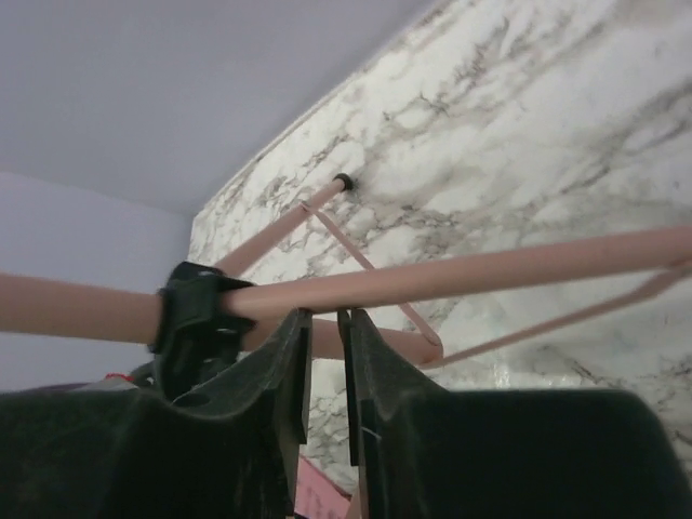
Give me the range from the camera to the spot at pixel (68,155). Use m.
0.755 metres.
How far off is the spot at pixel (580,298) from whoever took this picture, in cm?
Roughly 25.2 centimetres from the viewpoint.
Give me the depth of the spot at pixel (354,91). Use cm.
Around 50.9 centimetres.
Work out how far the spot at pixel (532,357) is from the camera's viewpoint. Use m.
The camera is 0.268 metres from the spot at pixel (532,357).
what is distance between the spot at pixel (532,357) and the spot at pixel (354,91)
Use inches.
14.8 inches or so.
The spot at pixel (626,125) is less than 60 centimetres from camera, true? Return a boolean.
true
